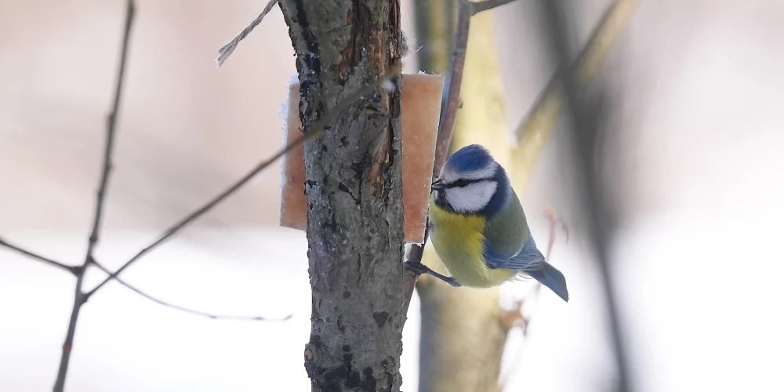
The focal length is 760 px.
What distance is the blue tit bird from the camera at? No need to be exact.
422mm
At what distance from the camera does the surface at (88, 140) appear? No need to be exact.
491mm
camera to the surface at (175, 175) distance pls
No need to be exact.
493mm
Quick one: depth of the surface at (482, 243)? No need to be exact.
421mm
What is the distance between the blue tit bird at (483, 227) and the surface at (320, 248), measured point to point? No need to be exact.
214mm
